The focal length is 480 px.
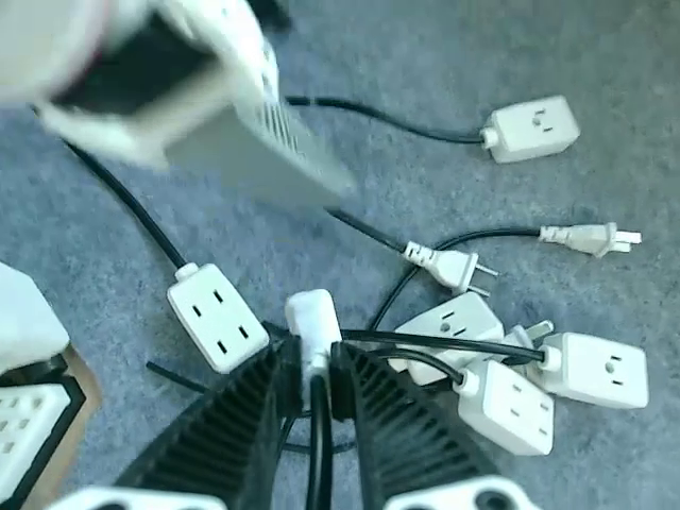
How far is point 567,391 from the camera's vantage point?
0.231 metres

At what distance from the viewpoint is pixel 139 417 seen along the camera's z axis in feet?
0.764

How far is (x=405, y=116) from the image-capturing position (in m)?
0.301

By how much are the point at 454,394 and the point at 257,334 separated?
10.9cm

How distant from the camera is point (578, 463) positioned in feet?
0.838

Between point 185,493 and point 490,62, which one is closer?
point 185,493

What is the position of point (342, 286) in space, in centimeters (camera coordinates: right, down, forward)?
(-0.6, 1.7, 26.5)

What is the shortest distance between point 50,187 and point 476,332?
0.237m

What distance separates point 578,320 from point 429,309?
95 millimetres

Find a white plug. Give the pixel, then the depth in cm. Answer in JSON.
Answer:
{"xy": [308, 318], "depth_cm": 14.0}

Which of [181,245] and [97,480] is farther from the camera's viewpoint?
[181,245]

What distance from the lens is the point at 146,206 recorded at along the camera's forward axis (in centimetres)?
26.4

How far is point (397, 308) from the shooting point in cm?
26.6

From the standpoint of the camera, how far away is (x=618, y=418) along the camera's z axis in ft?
0.868

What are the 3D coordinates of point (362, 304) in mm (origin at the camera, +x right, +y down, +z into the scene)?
(5, 27, 264)

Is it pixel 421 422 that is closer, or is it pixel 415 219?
pixel 421 422

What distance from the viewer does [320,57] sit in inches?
12.00

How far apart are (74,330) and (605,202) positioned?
0.312m
